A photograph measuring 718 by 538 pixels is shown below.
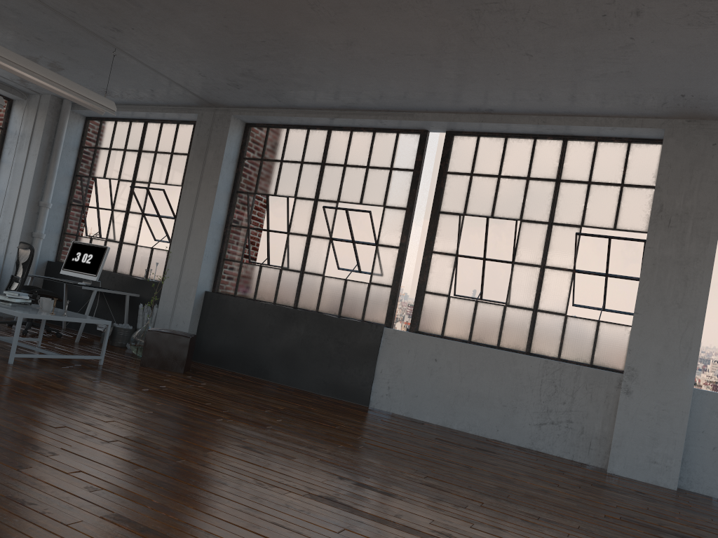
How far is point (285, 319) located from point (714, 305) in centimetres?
2165

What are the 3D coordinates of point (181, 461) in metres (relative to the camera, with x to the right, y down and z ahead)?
(-0.97, 0.96, 3.40)

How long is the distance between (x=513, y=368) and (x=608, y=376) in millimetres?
883

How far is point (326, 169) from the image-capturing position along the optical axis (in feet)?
24.9

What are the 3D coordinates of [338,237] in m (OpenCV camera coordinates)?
(-0.25, -0.58, 7.36)

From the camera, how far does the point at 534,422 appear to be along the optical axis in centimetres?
604

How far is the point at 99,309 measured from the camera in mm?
8706

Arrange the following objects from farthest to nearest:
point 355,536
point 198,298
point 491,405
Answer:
point 198,298, point 491,405, point 355,536

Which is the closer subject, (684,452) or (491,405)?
(684,452)

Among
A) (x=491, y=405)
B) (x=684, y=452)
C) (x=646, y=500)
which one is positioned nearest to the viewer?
(x=646, y=500)

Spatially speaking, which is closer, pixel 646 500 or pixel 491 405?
pixel 646 500

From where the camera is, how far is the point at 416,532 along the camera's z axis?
2.97 metres

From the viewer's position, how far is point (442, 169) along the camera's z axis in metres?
6.90

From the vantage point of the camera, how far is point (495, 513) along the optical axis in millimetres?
3553

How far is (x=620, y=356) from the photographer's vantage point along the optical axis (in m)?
5.91

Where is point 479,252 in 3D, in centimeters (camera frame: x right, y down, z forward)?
(128, -36, 661)

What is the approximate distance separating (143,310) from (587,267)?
564 cm

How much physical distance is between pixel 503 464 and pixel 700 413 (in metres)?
1.92

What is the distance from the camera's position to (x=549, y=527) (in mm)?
3482

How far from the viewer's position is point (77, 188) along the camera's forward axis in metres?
9.45

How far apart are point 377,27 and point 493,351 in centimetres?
327

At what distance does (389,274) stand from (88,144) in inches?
215

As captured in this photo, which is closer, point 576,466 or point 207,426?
point 207,426
